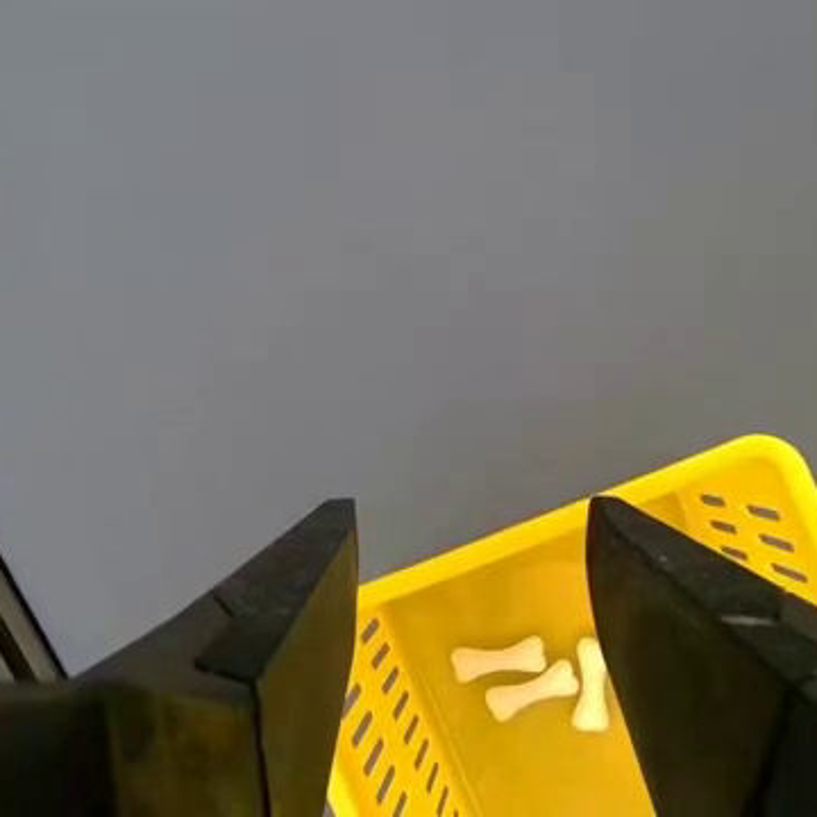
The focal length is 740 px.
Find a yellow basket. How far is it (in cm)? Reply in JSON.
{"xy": [430, 761], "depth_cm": 19.7}
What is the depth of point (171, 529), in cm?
21.6
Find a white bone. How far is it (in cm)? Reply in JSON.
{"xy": [557, 684], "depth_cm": 20.0}
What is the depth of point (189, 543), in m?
0.215
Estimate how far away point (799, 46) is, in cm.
18.7
